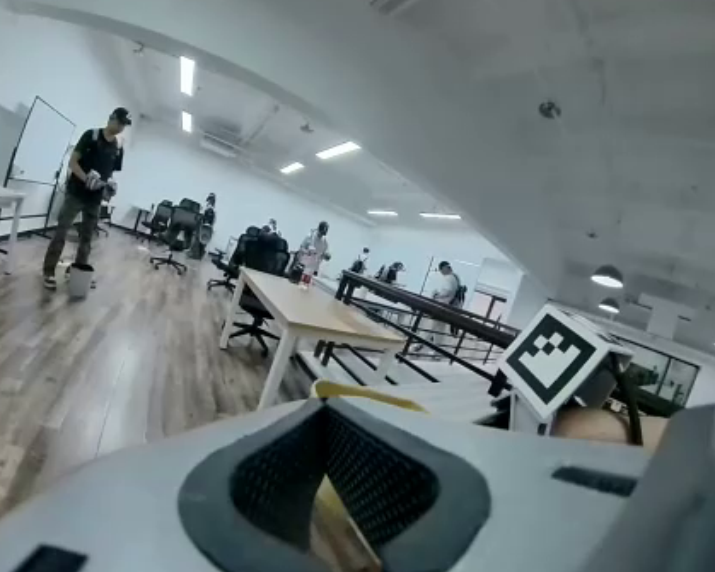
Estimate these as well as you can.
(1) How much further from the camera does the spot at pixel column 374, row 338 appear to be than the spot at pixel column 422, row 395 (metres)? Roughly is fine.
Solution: Approx. 0.6 meters
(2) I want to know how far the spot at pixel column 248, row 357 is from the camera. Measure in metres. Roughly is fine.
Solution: Approx. 2.1 meters
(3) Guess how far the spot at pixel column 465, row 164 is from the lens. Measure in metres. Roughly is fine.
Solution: Approx. 2.8 meters
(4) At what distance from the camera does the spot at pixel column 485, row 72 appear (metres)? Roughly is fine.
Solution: Approx. 2.3 meters
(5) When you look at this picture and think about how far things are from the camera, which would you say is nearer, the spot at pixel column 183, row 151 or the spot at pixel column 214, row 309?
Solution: The spot at pixel column 214, row 309
